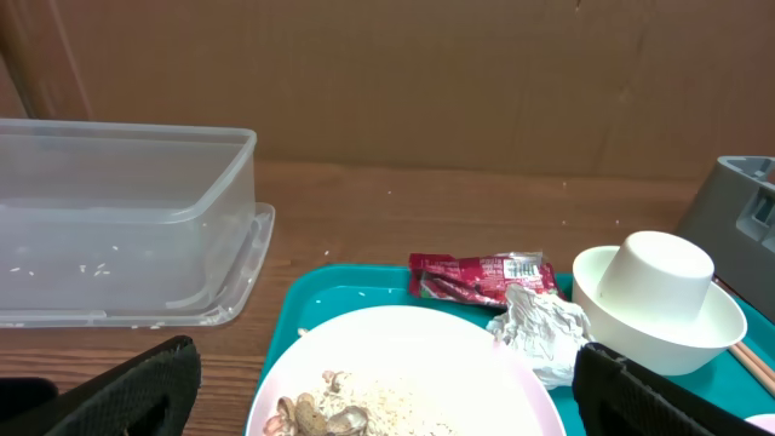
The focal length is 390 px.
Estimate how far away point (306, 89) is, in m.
0.556
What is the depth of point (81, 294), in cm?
31.4
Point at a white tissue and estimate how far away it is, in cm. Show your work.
Position in the image: (541, 327)
Edges: (526, 359), (557, 297)
Size in the image = sqrt((557 - 526)^2 + (359 - 297)^2) = 69 px
Physical size: about 5.0 cm
Depth = focal length * physical size / size in the image = 390 * 5.0 / 69 = 28.3 cm
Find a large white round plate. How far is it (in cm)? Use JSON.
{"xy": [409, 343], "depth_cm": 29.3}
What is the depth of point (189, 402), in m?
0.091
